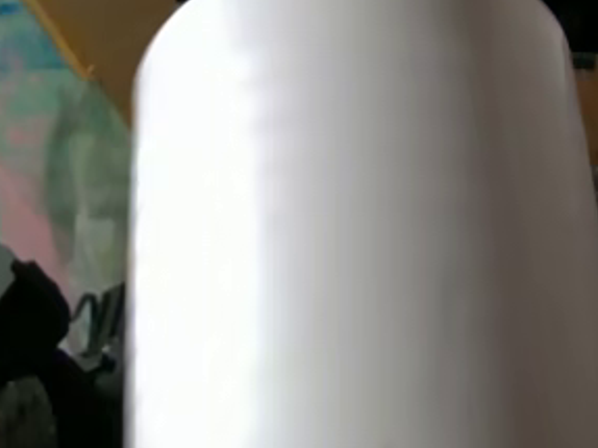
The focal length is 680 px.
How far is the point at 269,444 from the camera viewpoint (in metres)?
0.07

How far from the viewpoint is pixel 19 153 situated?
1041mm

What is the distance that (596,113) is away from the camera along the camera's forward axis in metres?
0.57

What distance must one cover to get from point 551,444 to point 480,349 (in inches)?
0.49

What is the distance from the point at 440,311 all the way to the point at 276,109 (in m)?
0.03

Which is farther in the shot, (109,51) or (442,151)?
(109,51)

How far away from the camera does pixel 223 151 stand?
82 millimetres

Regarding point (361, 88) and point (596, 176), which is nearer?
point (361, 88)

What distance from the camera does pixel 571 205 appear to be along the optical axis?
83mm

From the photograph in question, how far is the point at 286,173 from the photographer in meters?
0.08

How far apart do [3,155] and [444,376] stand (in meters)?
1.08

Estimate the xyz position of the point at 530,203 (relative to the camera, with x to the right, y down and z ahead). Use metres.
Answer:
(0.027, -0.002, 0.078)

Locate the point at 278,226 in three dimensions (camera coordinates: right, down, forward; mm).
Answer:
(-2, 0, 74)

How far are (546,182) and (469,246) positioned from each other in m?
0.02

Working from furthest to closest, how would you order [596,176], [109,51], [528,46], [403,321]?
[109,51]
[596,176]
[528,46]
[403,321]

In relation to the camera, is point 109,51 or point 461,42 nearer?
point 461,42

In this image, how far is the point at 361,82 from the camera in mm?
79

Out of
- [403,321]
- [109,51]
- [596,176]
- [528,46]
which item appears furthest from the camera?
[109,51]

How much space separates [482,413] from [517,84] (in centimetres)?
4.1

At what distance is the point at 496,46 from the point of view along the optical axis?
8.4cm

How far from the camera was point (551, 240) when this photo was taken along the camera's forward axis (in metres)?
0.08

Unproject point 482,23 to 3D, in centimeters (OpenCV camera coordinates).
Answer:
(2.4, -2.6, 8.4)

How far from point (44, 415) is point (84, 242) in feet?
3.50
